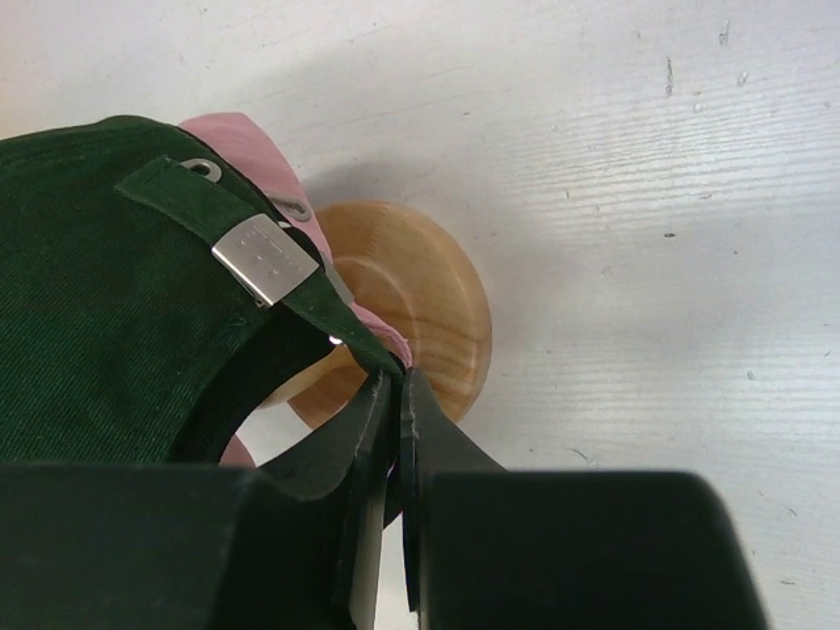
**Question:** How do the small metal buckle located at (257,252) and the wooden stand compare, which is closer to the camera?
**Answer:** small metal buckle

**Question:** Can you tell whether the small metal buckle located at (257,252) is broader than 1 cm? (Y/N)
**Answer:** Y

